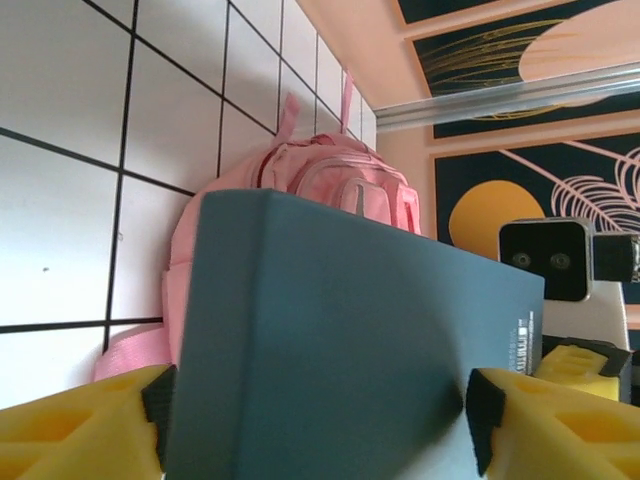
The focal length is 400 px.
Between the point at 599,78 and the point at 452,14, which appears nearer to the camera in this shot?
the point at 452,14

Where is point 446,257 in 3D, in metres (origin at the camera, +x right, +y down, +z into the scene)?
(0.030, 0.004, 0.094)

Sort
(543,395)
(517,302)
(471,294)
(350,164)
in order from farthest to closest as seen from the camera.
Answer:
(350,164)
(517,302)
(471,294)
(543,395)

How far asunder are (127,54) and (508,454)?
0.310m

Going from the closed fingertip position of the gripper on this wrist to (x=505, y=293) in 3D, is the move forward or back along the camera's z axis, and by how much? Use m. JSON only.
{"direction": "forward", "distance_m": 0.031}

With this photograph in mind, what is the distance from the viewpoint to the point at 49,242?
0.719ft

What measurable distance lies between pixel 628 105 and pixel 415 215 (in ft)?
1.676

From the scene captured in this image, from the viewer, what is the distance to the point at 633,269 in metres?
0.190

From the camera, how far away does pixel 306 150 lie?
346 millimetres

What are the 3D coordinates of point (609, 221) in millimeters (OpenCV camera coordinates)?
(534, -38, 717)

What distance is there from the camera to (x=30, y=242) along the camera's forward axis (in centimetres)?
21.0

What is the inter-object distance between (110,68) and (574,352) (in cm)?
30.9

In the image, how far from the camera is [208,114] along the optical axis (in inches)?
13.68

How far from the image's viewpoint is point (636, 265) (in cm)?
19.1

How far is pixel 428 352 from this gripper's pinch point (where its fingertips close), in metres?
0.026

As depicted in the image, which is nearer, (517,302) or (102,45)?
(517,302)

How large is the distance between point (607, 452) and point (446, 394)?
0.039m

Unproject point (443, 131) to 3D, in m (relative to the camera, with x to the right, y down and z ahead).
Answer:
(0.272, -0.241, 0.856)

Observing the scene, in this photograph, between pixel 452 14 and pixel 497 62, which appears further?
pixel 497 62

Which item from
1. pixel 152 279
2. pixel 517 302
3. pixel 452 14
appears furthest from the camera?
pixel 452 14

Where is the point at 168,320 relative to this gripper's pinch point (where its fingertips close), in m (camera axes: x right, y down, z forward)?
(-0.107, 0.021, 0.184)

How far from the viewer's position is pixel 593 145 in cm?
74.1

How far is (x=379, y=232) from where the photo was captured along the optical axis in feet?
0.244

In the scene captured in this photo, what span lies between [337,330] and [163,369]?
4.4cm

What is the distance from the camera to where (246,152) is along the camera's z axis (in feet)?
1.307

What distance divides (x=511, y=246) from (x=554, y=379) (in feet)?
0.306

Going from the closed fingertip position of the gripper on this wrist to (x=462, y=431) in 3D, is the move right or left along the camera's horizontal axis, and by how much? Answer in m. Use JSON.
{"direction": "right", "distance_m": 0.036}
